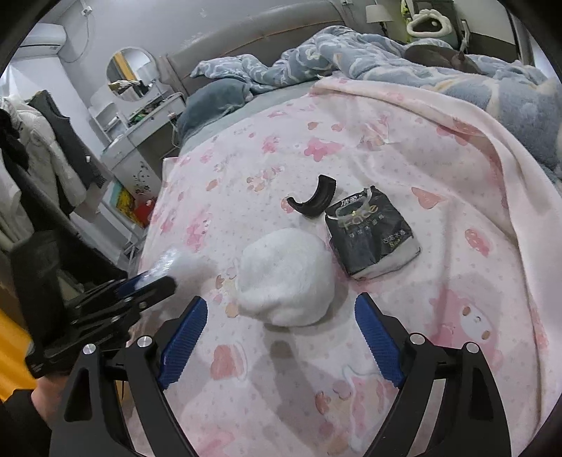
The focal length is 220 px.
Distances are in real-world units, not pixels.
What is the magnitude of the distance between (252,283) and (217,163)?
0.33m

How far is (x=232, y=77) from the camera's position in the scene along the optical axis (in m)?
0.85

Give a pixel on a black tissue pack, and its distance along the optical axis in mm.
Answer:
(372,235), 140 mm

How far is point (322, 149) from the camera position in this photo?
0.881ft

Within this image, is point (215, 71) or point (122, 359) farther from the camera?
point (215, 71)

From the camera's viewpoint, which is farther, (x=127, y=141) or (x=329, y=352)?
(x=127, y=141)

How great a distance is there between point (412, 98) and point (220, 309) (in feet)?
0.93

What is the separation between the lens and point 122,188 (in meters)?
1.32

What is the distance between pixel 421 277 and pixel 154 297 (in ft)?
0.66

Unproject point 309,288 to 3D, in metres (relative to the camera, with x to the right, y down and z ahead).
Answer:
(0.016, 0.029, 0.118)

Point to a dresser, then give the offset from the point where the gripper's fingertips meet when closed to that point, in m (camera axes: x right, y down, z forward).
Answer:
[140, 140], offset (-1.013, -0.734, 1.075)

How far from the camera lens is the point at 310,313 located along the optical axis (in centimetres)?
12.1

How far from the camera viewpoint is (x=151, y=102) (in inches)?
48.07

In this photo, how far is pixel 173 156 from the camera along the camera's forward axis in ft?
5.18

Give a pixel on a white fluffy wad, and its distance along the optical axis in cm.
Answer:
(286,276), 12.3 cm

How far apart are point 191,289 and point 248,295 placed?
94 mm

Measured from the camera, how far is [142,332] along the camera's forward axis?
7.36 inches

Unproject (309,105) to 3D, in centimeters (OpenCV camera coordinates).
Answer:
(6.6, -30.2, 43.0)

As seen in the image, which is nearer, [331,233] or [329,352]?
[329,352]

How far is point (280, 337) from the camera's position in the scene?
0.456 ft
